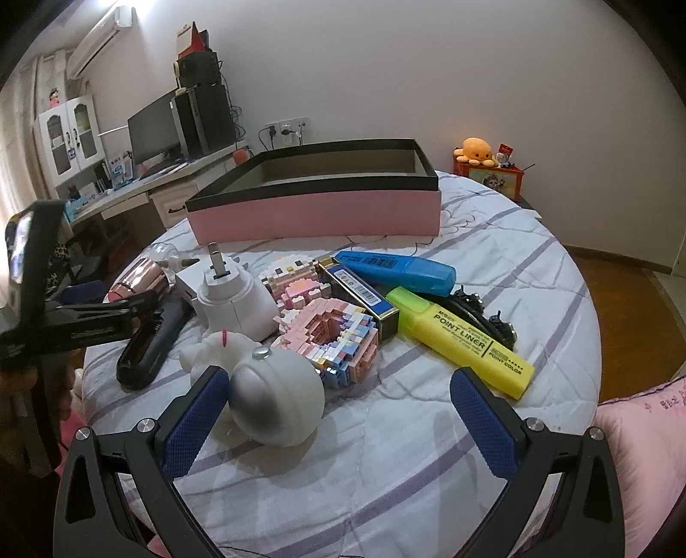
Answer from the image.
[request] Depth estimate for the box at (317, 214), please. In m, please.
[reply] 0.250 metres or so.
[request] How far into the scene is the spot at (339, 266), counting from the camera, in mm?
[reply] Its depth is about 192 millimetres.
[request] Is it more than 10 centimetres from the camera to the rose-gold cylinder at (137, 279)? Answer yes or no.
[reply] Yes.
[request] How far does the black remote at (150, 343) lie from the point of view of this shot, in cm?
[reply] Approximately 15.9 centimetres.
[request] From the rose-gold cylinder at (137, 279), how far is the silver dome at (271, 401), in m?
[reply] approx 0.190 metres
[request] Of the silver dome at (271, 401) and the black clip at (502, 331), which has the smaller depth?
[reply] I'd say the silver dome.
